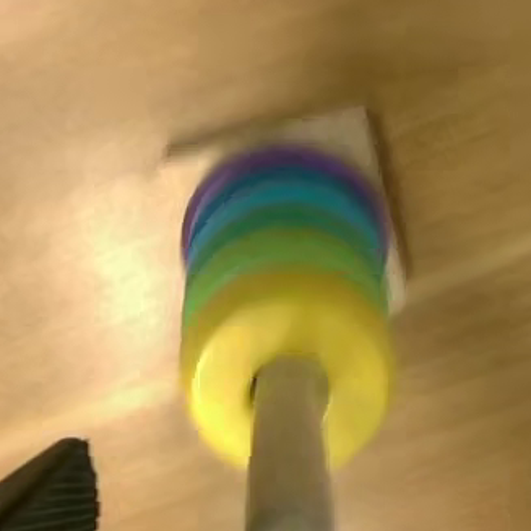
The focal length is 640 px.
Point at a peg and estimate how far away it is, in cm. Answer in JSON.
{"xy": [289, 484], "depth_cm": 9.9}
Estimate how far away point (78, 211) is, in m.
0.267
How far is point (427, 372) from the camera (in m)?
0.298
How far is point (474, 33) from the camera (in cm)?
25.2
